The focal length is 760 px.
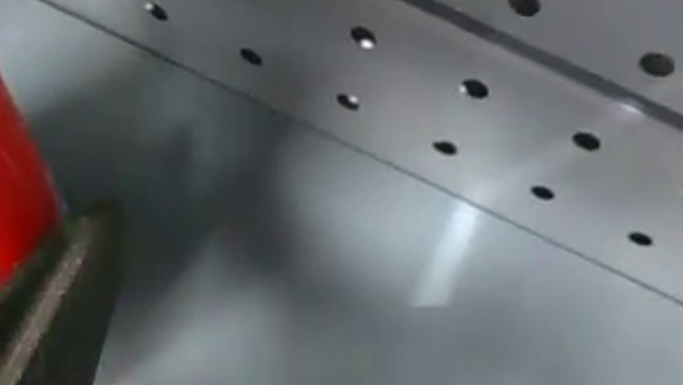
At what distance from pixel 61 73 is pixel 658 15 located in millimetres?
154

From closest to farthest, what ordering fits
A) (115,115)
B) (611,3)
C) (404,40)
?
(611,3) < (404,40) < (115,115)

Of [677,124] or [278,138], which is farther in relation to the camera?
[278,138]

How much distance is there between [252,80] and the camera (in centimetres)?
20.5

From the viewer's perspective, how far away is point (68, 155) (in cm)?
20.5

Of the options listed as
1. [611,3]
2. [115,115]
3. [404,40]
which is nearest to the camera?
[611,3]

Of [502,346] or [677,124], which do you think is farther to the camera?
[502,346]

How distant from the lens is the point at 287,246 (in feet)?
0.664

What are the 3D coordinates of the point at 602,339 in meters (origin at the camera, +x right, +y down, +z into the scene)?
(0.070, 0.039, 0.199)

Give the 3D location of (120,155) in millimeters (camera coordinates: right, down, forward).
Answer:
(-59, -10, 206)

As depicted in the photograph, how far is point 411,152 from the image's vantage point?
0.660ft

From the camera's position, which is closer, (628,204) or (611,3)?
(611,3)

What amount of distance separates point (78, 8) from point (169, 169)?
5.0cm

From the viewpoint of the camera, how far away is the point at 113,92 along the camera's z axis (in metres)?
0.212

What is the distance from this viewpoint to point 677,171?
0.524ft

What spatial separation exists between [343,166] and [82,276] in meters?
0.114

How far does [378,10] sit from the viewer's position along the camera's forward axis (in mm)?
163

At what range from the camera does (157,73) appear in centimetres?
21.5

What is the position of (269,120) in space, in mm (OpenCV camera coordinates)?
(-20, -20, 214)

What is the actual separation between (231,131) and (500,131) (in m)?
0.075

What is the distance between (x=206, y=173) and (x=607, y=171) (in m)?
0.103

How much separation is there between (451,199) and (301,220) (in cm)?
4.1

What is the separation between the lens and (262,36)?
189 mm
